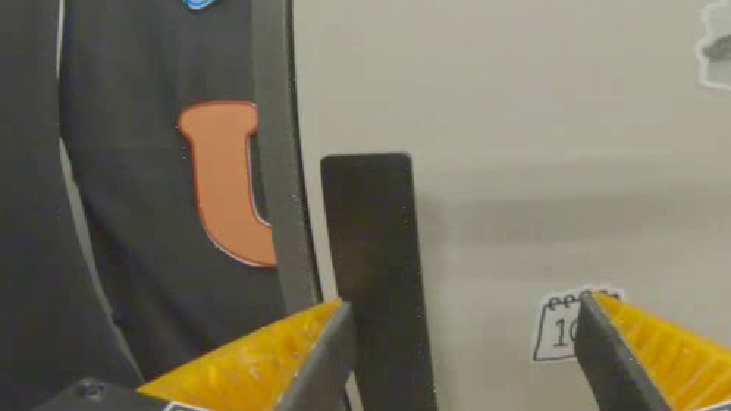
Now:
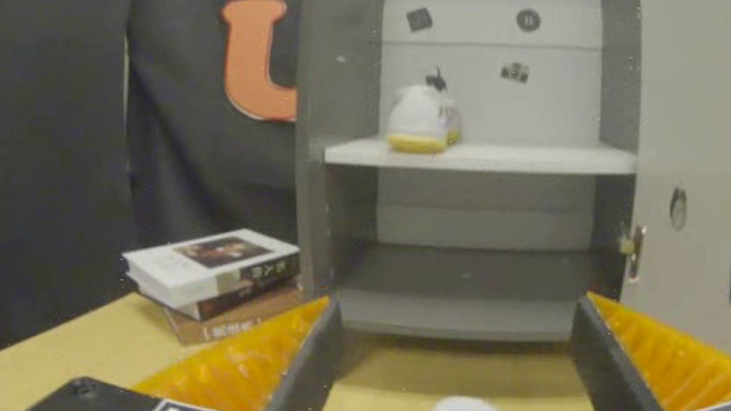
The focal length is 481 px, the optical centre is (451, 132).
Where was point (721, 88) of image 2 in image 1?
hidden
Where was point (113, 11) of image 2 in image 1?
[52, 120]
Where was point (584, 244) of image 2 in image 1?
hidden
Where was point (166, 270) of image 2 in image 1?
out of view
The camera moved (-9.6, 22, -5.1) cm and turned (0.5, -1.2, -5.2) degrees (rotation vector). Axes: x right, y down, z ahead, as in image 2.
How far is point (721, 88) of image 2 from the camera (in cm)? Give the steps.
In image 1: hidden, so can't triangulate
Depth by eye ≈ 28.9 cm
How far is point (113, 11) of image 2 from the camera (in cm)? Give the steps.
In image 1: (52, 120)
Lens distortion: too large to triangulate
Depth by eye ≈ 89.0 cm
